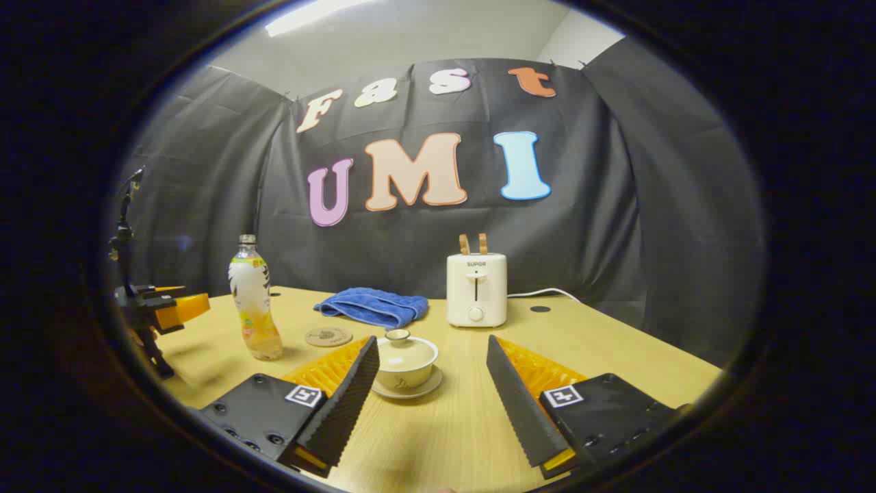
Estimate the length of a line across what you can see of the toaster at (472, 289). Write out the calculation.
Real span: about 13.0 cm
Edge pixels: (447, 289), (506, 289)
Span in the image = 506 - 447 = 59 px
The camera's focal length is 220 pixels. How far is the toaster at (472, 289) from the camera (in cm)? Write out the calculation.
Depth = focal length * real span / span in the image = 220 * 13.0 / 59 = 48.5 cm
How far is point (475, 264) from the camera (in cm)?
45.7
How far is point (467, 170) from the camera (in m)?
0.79
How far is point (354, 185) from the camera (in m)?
0.86
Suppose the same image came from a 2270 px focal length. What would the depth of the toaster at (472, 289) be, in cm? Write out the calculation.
Depth = focal length * real span / span in the image = 2270 * 13.0 / 59 = 500.2 cm
